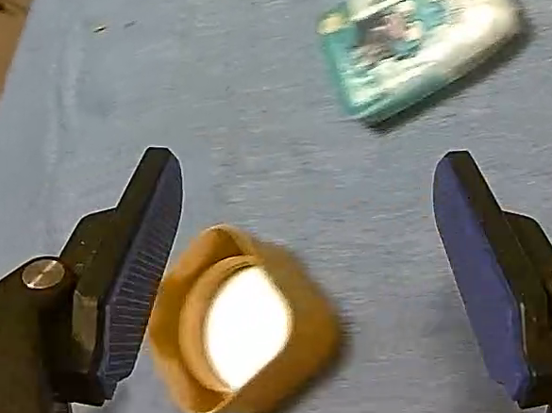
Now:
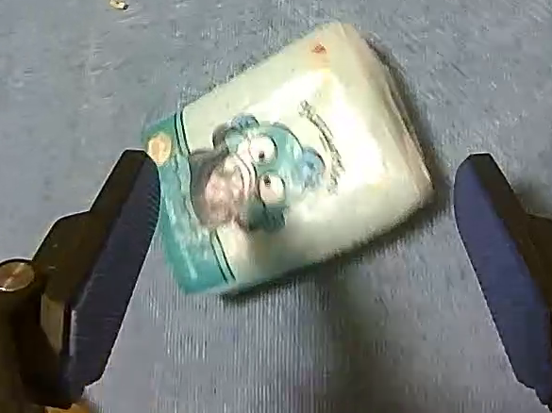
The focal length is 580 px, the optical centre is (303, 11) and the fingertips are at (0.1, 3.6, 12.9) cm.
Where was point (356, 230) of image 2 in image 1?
[470, 48]
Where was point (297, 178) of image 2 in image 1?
[430, 21]
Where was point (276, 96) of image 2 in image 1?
out of view
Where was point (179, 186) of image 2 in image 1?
[346, 42]
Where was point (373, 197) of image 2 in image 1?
[481, 24]
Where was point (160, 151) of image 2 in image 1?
[332, 24]
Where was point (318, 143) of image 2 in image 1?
out of view
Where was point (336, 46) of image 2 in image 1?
out of view
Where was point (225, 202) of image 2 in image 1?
[380, 44]
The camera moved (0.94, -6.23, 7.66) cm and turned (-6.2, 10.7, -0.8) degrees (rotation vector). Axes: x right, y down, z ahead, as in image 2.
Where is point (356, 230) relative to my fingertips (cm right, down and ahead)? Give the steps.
In image 1: (470, 48)
Lens distortion: large, but it mostly cancels out here
With the camera's turn undone = (470, 48) rotated by (6.2, -10.7, 0.8) degrees = (357, -14)
Shift in y = -14 − 230 = -244 px
Pixels from centre = -14 − 11 = -25 px
Depth = (focal length × move down − pixels from centre × move ahead) / shift = (580 × (-6.23) − (-25) × 7.66) / (-244) = (-3613.4 − (-191.5)) / (-244) = -3421.9 / (-244) = 14.0 cm
Right of the camera ≈ 1.3 cm
Down from the camera ≈ 5.6 cm
From the fingertips = (right, down, depth) − fingertips = (1.3, 5.6, 14.0) − (0.1, 3.6, 12.9) = (1.2, 2.0, 1.1) cm
Is that point where the fingertips would close? no
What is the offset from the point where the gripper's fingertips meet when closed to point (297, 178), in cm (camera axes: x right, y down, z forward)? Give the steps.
In image 1: (430, 21)
Lens distortion: small
With the camera's turn undone = (430, 21) rotated by (6.2, -10.7, 0.8) degrees = (320, -41)
Shift in y = -41 − 178 = -219 px
Pixels from centre = -41 − 11 = -52 px
Depth = (focal length × move down − pixels from centre × move ahead) / shift = (580 × (-6.23) − (-52) × 7.66) / (-219) = (-3613.4 − (-398.32)) / (-219) = -3215.08 / (-219) = 14.7 cm
Right of the camera ≈ -0.2 cm
Down from the camera ≈ 4.4 cm
From the fingertips = (right, down, depth) − fingertips = (-0.2, 4.4, 14.7) − (0.1, 3.6, 12.9) = (-0.3, 0.8, 1.8) cm
Is that point where the fingertips would close? no
